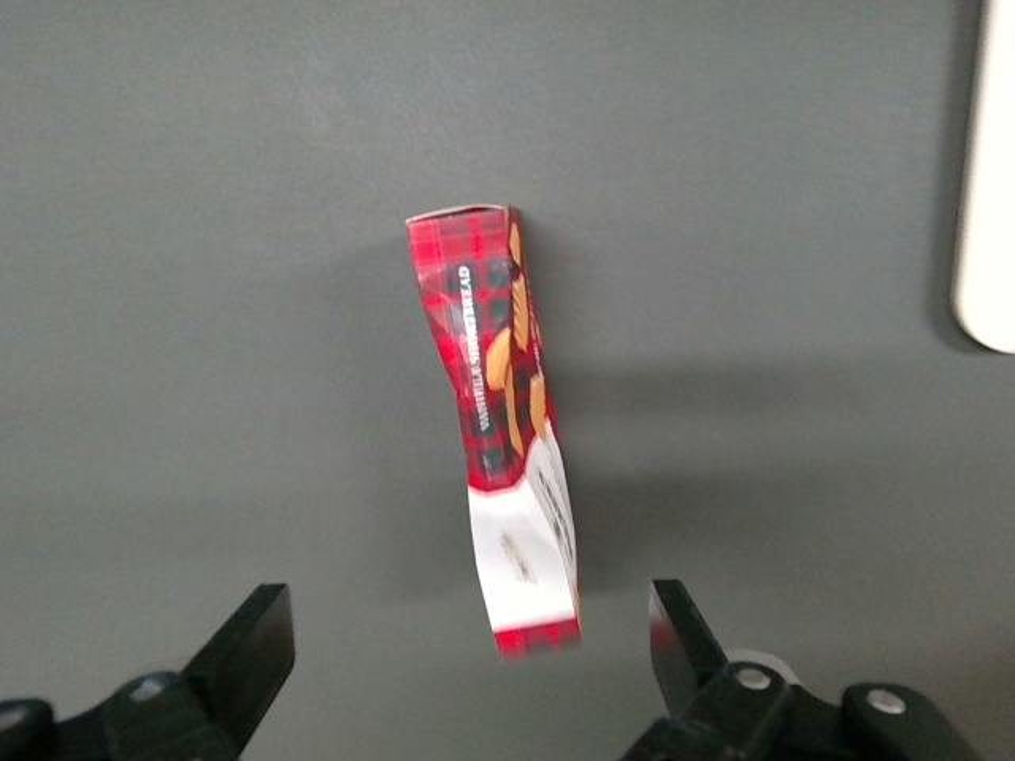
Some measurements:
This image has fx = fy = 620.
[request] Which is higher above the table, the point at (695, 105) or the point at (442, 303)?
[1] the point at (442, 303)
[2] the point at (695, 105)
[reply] 1
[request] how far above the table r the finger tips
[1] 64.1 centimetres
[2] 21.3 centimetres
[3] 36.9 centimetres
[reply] 2
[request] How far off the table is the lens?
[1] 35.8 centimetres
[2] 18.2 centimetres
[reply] 1
